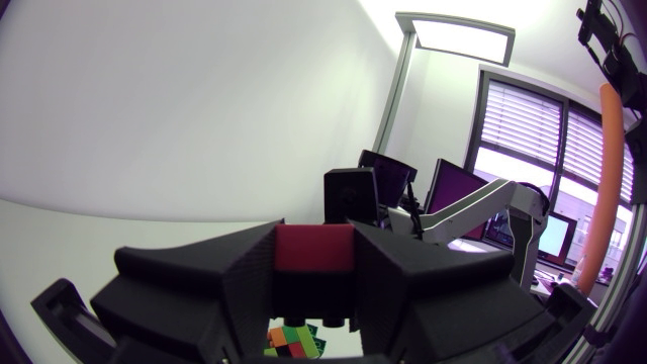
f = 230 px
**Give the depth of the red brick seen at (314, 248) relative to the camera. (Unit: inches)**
3.7

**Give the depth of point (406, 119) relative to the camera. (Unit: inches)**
77.6

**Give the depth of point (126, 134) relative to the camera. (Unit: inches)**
18.2

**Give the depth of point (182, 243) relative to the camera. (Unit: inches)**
20.7

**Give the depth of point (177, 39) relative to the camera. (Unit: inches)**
19.3

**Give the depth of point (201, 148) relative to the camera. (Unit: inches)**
26.0

